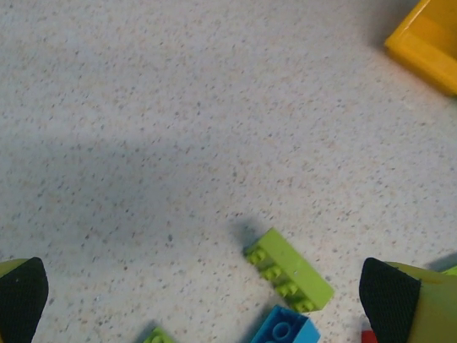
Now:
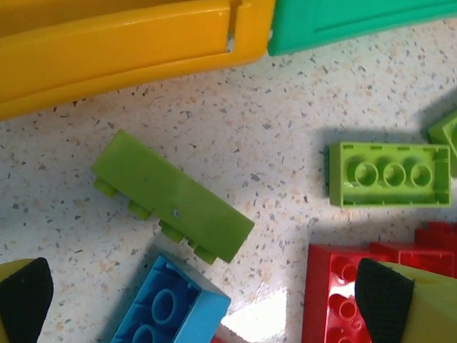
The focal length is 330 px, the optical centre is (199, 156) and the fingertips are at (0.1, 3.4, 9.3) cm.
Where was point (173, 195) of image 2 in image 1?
[295, 264]
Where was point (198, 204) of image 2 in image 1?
[306, 272]
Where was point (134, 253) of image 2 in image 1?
[257, 305]
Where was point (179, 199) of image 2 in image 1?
[297, 267]
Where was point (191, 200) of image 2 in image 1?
[304, 269]
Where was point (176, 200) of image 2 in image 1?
[296, 267]
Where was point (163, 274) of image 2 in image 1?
[278, 316]
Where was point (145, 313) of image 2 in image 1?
[268, 335]
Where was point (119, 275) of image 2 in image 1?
[247, 317]
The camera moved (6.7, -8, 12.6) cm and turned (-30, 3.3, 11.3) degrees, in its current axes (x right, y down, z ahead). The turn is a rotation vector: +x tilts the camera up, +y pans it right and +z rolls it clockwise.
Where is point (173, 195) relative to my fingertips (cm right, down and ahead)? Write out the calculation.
In image 1: (295, 264)
Lens distortion: small
With the camera's turn undone = (295, 264) rotated by (30, -3.3, -11.3) degrees = (275, 69)
Shift in y = 69 - 195 = -126 px
Pixels from centre = 69 - 156 = -87 px
Depth = (focal length * move down - pixels from centre * move ahead) / shift = (330 * (-8) - (-87) * 12.6) / (-126) = (-2640 - (-1096.2)) / (-126) = -1543.8 / (-126) = 12.3 cm
Right of the camera = (x - centre x) * depth / focal length = (173 - 199) * 12.3 / 330 = -1.0 cm
Down from the camera = (y - centre y) * depth / focal length = (195 - 156) * 12.3 / 330 = 1.5 cm
From the fingertips = (right, down, depth) - fingertips = (-1.0, 1.5, 12.3) - (0.1, 3.4, 9.3) = (-1.1, -1.9, 3.0) cm
Between the fingers? no
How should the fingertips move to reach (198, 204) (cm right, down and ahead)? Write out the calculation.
In image 1: (306, 272)
Lens distortion: small
With the camera's turn undone = (306, 272) rotated by (30, -3.3, -11.3) degrees = (285, 74)
Shift in y = 74 - 204 = -130 px
Pixels from centre = 74 - 156 = -82 px
Depth = (focal length * move down - pixels from centre * move ahead) / shift = (330 * (-8) - (-82) * 12.6) / (-130) = (-2640 - (-1033.2)) / (-130) = -1606.8 / (-130) = 12.4 cm
Right of the camera = (x - centre x) * depth / focal length = (198 - 199) * 12.4 / 330 = 0.0 cm
Down from the camera = (y - centre y) * depth / focal length = (204 - 156) * 12.4 / 330 = 1.8 cm
From the fingertips = (right, down, depth) - fingertips = (0.0, 1.8, 12.4) - (0.1, 3.4, 9.3) = (-0.1, -1.6, 3.1) cm
Between the fingers? no
